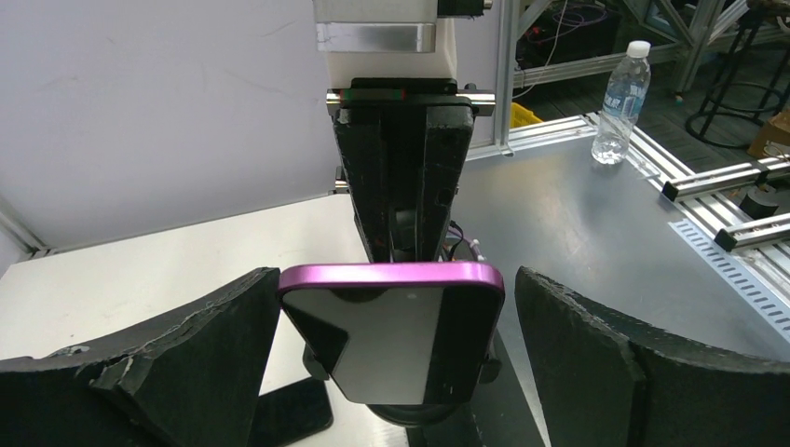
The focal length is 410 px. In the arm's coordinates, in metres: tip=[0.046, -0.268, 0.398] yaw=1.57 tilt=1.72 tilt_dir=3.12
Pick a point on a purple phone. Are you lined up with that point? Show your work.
Purple phone: at (393, 321)
Where the gripper would land, going straight down: (412, 383)
Gap right in the image ≈ -0.002 m
Gap up in the image ≈ -0.016 m (measured parallel to the ground, though from here the point appears above the landing spot)
Image right, in the arm's axes = (cos(yaw), sin(yaw)) = (cos(1.57), sin(1.57)) = (0.001, 1.000)
Image up, in the arm's axes = (-sin(yaw), cos(yaw)) = (-1.000, 0.001)
Move = gap right · image right + gap up · image up = -0.002 · (0.001, 1.000) + (-0.016) · (-1.000, 0.001) = (0.016, -0.002) m
Goal = tip + move = (0.046, -0.268) + (0.016, -0.002) = (0.062, -0.270) m
Length of the move = √(0.016² + (-0.002)²) = 0.016 m
Lined up (within 0.02 m)? 0.016 < 0.02, so yes
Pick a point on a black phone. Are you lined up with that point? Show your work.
Black phone: at (294, 409)
Where the gripper would land, going straight down: (412, 383)
Gap right in the image ≈ -0.170 m
Gap up in the image ≈ 0.127 m (measured parallel to the ground, though from here the point appears below the landing spot)
Image right, in the arm's axes = (cos(yaw), sin(yaw)) = (cos(1.57), sin(1.57)) = (0.001, 1.000)
Image up, in the arm's axes = (-sin(yaw), cos(yaw)) = (-1.000, 0.001)
Move = gap right · image right + gap up · image up = -0.170 · (0.001, 1.000) + 0.127 · (-1.000, 0.001) = (-0.127, -0.170) m
Goal = tip + move = (0.046, -0.268) + (-0.127, -0.170) = (-0.081, -0.438) m
Length of the move = √((-0.127)² + (-0.170)²) = 0.212 m
Lined up (within 0.02 m)? 0.212 ≥ 0.02, so no
